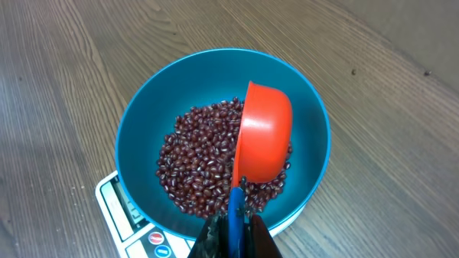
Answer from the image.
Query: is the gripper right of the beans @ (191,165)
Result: yep
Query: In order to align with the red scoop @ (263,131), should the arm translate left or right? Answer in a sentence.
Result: It's right for the red scoop @ (263,131).
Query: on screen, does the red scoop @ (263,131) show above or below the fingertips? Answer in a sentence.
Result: In the frame, the red scoop @ (263,131) is above the fingertips.
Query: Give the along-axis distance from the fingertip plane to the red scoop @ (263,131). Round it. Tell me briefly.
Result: About 2 inches along the axis.
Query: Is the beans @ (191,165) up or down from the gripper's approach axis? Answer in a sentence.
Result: Shift down.
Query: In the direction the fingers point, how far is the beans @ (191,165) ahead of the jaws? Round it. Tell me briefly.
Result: 5 inches along the approach axis.
